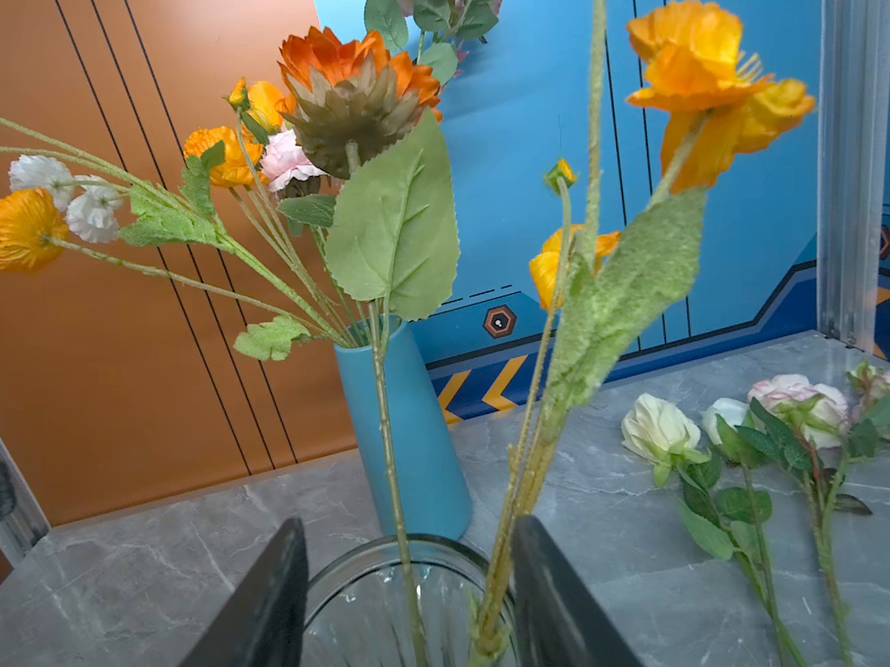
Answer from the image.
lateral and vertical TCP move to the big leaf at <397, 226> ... 0.3 cm left, 1.6 cm up.
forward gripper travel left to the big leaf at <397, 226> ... 13.9 cm.
